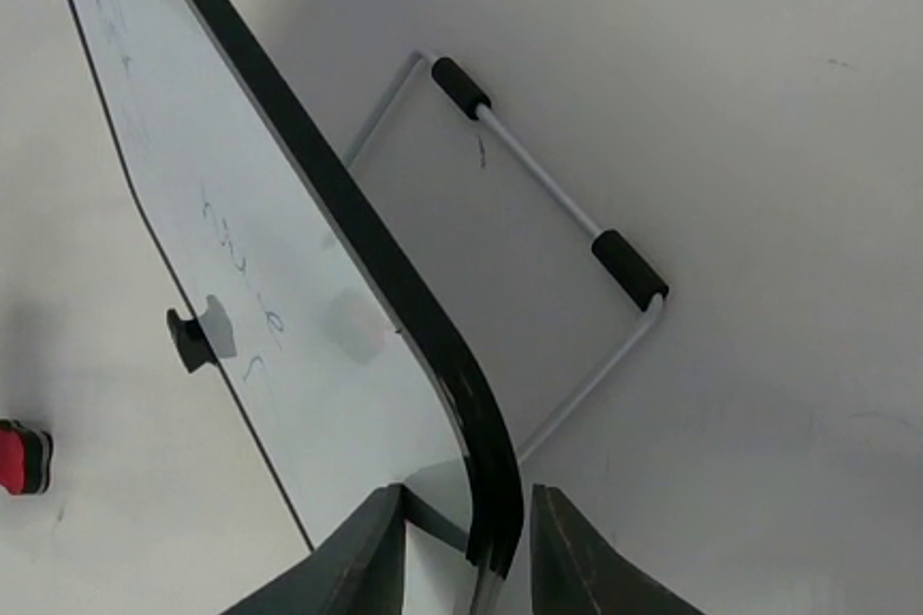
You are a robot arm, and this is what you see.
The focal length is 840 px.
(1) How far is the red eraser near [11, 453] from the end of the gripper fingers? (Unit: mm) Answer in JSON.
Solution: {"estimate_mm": 443}
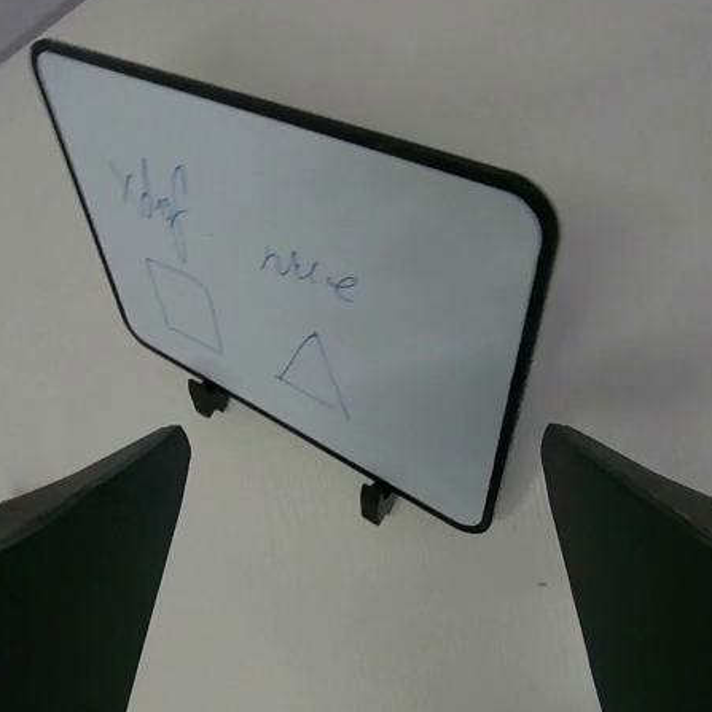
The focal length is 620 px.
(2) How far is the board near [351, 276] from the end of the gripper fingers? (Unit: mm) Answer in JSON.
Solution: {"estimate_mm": 142}
